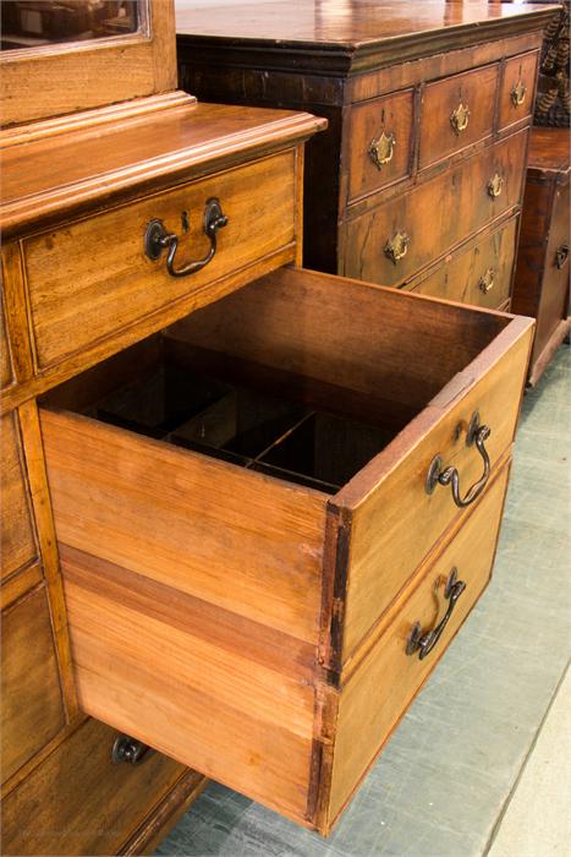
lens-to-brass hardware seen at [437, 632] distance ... 4.8 ft.
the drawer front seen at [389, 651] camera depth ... 4.6 ft.
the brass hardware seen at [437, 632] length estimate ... 0.3 ft.
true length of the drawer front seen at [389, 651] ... 1.3 ft.
